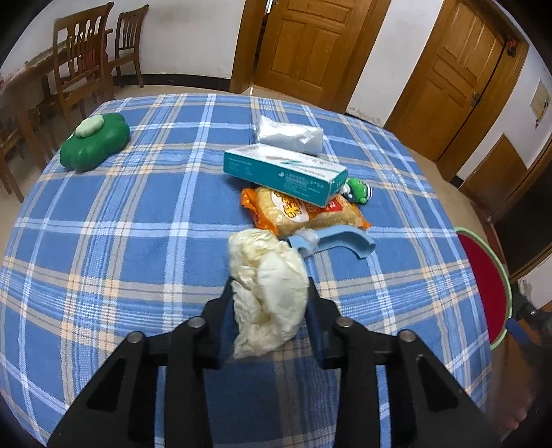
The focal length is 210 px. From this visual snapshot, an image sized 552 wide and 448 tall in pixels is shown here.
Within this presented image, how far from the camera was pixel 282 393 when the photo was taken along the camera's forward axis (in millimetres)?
97

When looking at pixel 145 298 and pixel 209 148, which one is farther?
pixel 209 148

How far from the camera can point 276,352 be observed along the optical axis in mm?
112

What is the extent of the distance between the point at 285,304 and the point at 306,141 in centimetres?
17.3

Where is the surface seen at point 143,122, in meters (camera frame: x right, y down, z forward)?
(-0.171, -0.139, 0.215)

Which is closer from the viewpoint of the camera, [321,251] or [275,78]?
[321,251]

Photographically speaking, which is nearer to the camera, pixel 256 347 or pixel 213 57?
pixel 256 347

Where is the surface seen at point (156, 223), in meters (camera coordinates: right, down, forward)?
(-0.088, -0.003, 0.143)

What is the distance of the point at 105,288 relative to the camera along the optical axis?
0.107 meters

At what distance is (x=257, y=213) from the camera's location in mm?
144

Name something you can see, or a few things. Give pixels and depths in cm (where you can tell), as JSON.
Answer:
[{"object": "blue plaid tablecloth", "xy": [121, 224], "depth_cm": 13.5}, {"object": "small green toy", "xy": [359, 190], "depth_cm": 18.3}, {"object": "white pouch", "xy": [290, 136], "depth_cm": 20.5}, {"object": "teal box", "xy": [283, 171], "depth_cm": 13.9}, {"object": "orange snack packet", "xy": [300, 210], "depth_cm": 14.8}, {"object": "green clover-shaped case", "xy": [93, 141]}]

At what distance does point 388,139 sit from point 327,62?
1.605m

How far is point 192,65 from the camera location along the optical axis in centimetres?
135.1

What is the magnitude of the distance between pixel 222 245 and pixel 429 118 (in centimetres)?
225.3

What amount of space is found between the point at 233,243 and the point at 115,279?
91 mm

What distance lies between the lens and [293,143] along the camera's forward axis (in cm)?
20.9

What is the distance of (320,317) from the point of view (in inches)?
3.26

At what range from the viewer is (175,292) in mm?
120
